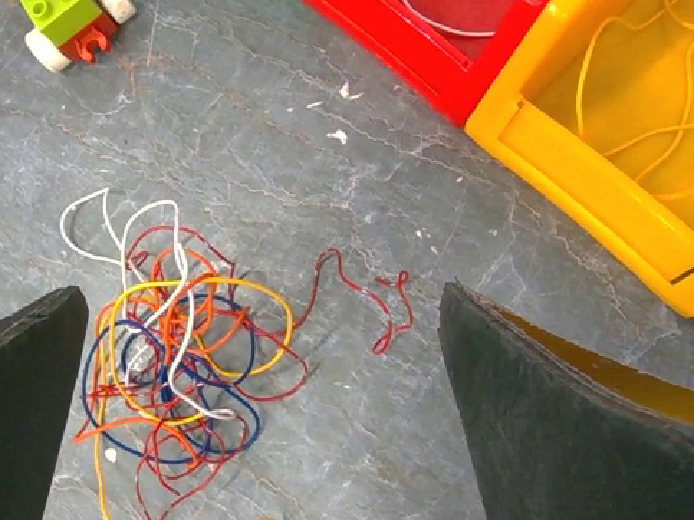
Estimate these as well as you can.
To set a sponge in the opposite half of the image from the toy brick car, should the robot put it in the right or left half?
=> right
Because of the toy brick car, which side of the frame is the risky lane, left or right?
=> left
